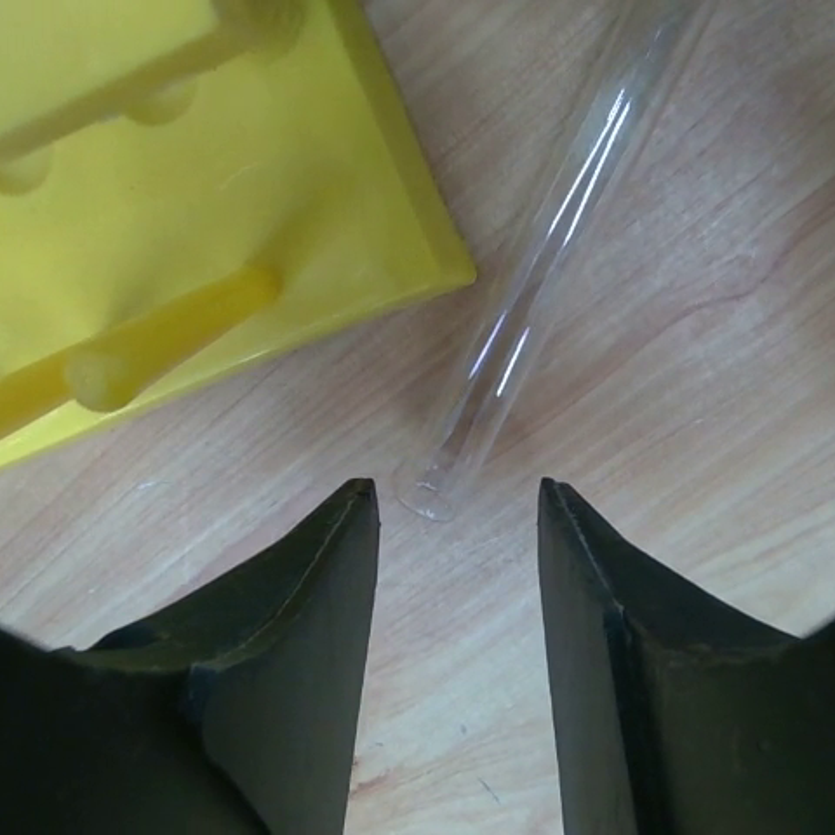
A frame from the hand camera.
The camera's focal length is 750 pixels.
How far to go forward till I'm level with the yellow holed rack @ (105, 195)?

Roughly 1.6 in

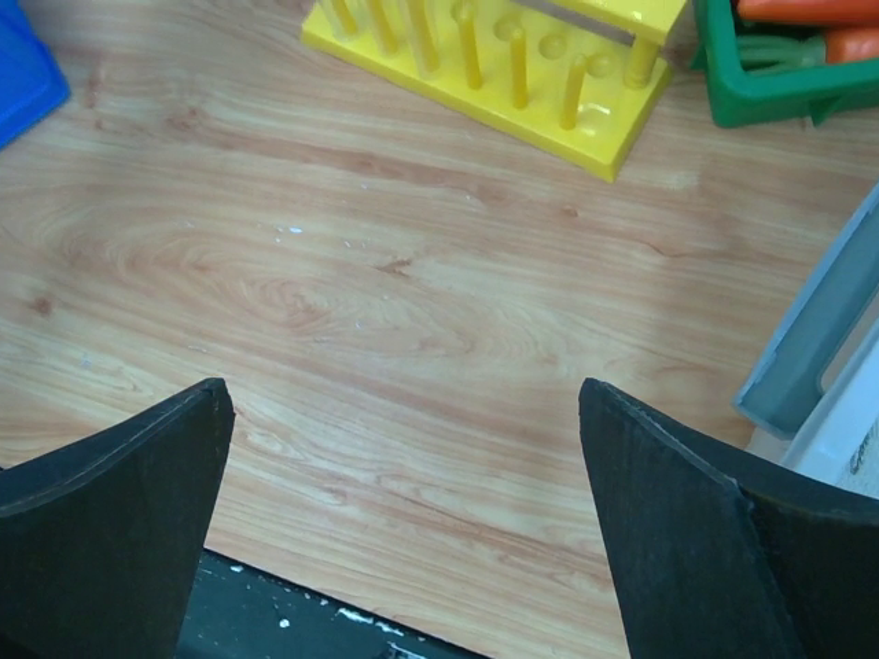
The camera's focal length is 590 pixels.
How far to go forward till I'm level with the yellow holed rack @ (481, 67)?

Roughly 11.0 in

